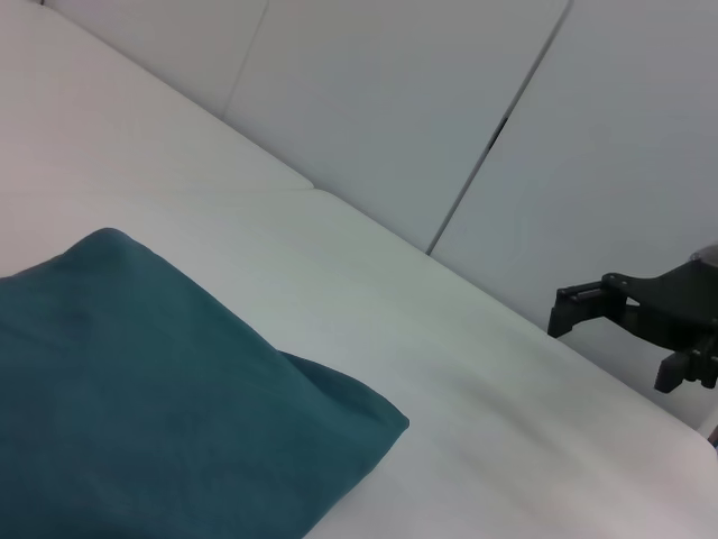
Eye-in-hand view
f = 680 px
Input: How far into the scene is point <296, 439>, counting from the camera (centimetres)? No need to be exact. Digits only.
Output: 41
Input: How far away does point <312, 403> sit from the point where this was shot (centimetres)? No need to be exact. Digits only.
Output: 45
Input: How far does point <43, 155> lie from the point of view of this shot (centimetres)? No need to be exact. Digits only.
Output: 61
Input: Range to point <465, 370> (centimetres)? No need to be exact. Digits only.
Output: 62
